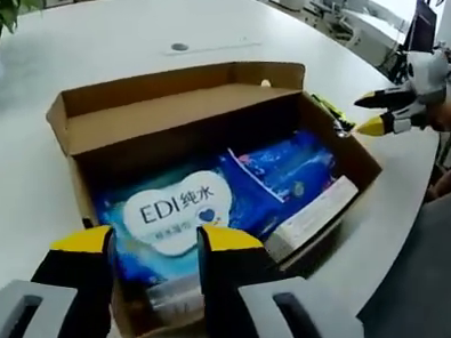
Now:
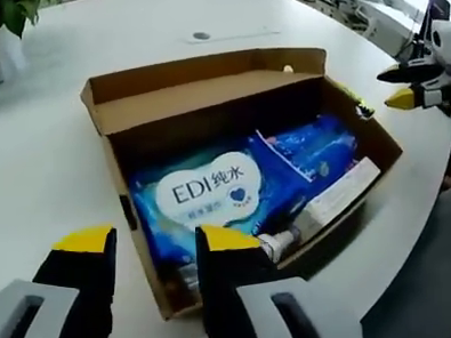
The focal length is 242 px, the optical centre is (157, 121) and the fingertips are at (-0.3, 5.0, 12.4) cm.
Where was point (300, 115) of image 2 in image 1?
[277, 131]
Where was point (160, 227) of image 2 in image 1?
[127, 248]
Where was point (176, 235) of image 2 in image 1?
[143, 256]
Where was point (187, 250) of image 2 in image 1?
[155, 271]
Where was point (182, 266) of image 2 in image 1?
[149, 287]
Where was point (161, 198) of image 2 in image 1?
[129, 218]
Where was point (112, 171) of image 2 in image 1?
[76, 193]
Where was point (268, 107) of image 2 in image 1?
[244, 124]
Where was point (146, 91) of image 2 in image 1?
[120, 105]
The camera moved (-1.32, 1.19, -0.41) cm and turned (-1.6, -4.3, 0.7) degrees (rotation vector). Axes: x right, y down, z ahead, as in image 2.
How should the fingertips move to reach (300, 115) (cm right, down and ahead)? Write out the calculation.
Match in image 1: (277, 131)
Lens distortion: too large to triangulate
Estimated depth ≈ 28.5 cm
Right of the camera ≈ 19.3 cm
Down from the camera ≈ -0.8 cm
From the fingertips = (right, down, depth) − fingertips = (19.3, -0.8, 28.5) − (-0.3, 5.0, 12.4) = (19.6, -5.8, 16.1) cm
Would closing now pinch that exact spot? no
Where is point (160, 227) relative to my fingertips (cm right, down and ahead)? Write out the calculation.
Match in image 1: (127, 248)
Lens distortion: too large to triangulate
Estimated depth ≈ 19.6 cm
Right of the camera ≈ 0.2 cm
Down from the camera ≈ 9.2 cm
From the fingertips = (right, down, depth) − fingertips = (0.2, 9.2, 19.6) − (-0.3, 5.0, 12.4) = (0.5, 4.2, 7.2) cm
Would closing now pinch that exact spot? no
